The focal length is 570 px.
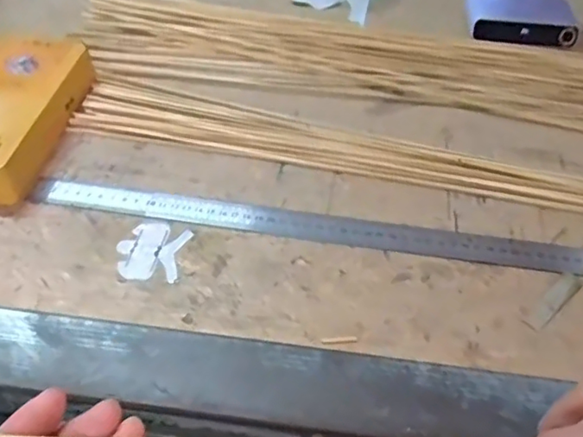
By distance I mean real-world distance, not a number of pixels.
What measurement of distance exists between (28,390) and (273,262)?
0.601ft

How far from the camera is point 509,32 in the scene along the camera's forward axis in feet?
2.12

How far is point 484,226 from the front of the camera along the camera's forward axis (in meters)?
0.47

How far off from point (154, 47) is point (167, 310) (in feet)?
1.07

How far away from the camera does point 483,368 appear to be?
38.2 cm

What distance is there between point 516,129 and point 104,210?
399mm

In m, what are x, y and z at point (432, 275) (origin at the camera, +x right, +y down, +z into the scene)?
(0.110, 0.044, 0.431)

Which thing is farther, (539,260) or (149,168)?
(149,168)

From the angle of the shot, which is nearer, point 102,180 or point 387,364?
point 387,364

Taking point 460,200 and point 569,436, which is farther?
point 460,200

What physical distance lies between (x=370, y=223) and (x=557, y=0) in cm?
40.2

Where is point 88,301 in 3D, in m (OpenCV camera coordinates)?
(-0.144, 0.060, 0.414)

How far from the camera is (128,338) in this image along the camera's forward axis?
0.39m

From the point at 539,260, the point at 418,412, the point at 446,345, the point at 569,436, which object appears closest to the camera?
the point at 569,436

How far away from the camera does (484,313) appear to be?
0.41 meters

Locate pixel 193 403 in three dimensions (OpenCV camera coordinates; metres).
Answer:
(-0.061, 0.117, 0.359)

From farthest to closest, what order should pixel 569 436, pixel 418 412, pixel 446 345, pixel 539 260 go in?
1. pixel 539 260
2. pixel 446 345
3. pixel 418 412
4. pixel 569 436

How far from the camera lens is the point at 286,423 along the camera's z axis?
35.2cm

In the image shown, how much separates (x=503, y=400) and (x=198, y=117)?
36.5 cm

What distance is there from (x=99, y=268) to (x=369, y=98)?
1.031 ft

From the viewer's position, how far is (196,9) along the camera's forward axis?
66.1 centimetres

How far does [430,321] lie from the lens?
1.330 feet

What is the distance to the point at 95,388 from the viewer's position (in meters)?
0.37
